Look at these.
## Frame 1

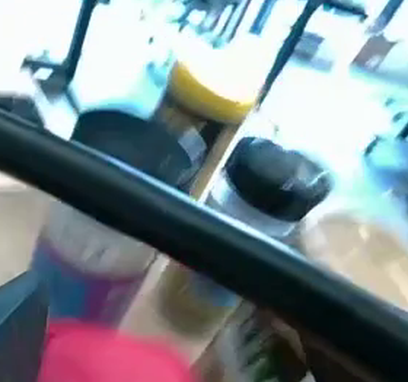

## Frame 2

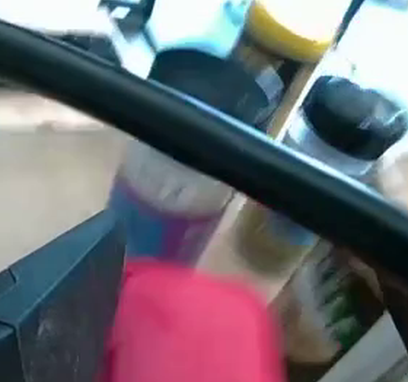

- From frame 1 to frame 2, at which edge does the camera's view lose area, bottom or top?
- top
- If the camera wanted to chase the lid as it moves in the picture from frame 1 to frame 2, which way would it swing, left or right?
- right
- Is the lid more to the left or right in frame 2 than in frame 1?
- right
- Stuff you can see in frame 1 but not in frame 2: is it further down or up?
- up
